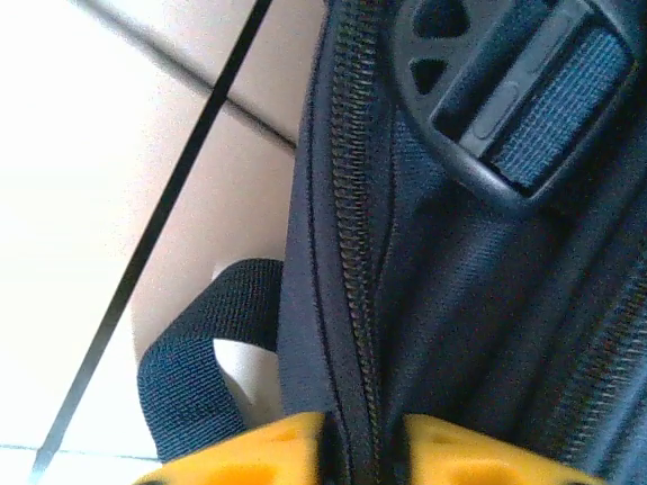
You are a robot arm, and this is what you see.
Operator: If a sheet were pulled sideways across the picture so it covered the dark strap at pixel (191, 413) before the black zip at pixel (353, 247), which side would it come from, left or right? Return JSON.
Robot: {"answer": "left"}
Operator: In the image, which direction should the black zip at pixel (353, 247) be nudged to increase its distance from the dark strap at pixel (191, 413), right or left? Return JSON.
Robot: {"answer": "right"}
